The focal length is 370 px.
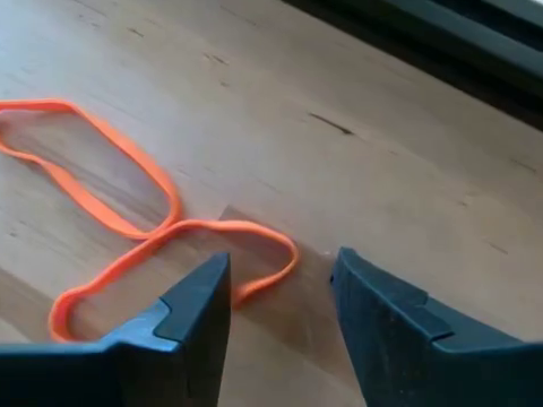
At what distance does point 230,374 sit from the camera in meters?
0.105

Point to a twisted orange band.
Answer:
(111, 192)

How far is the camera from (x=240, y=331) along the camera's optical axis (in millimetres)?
107

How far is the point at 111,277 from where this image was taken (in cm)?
11.0

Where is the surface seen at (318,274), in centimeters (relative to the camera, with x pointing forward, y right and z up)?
(10.9, 1.4, -2.1)

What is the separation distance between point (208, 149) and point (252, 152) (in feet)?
0.046

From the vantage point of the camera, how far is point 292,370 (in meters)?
0.105

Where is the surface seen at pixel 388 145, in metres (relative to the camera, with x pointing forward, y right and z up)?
(0.114, 0.036, 0.018)

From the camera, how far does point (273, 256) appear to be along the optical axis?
0.110 meters

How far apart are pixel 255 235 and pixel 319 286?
0.079ft

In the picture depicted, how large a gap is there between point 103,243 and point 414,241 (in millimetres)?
94

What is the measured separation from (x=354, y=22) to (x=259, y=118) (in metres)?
0.043

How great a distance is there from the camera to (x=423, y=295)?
0.077 metres

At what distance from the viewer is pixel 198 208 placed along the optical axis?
113 mm

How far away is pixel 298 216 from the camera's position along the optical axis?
111 mm
